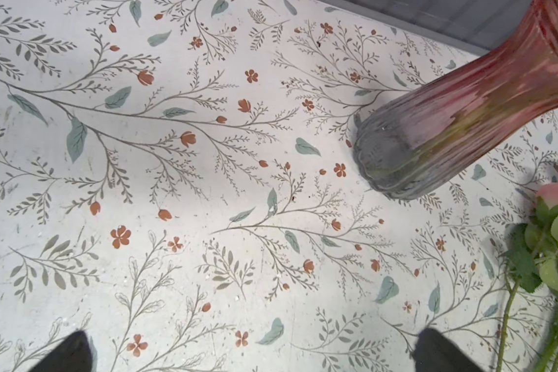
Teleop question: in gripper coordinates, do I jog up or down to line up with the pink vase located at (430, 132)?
Down.
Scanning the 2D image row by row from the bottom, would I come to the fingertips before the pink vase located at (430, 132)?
Yes.
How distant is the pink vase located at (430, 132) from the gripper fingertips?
272 millimetres.
